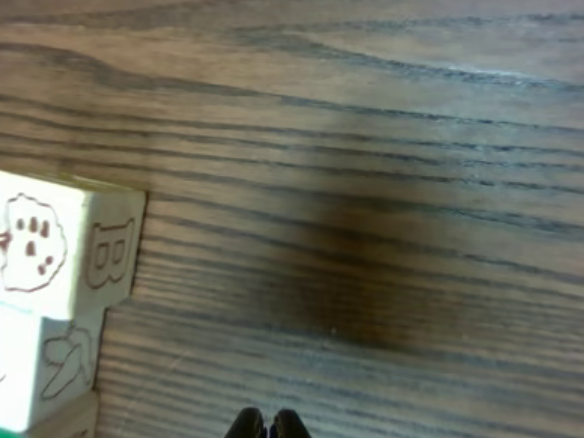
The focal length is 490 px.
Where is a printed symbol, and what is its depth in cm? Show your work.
Location: (33, 246)
Edge pixels: (15, 291), (25, 195)
Size in pixels = √((25 − 15)² + (291 − 195)²) = 97 px
Actual size ≈ 2.2 cm
Distance = focal length × actual size ÷ size in pixels = 490 × 2.2 ÷ 97 = 11.1 cm
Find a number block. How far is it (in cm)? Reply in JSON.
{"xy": [53, 223], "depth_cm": 10.7}
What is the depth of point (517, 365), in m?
0.12
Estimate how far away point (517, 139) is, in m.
0.11
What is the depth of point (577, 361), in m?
0.11
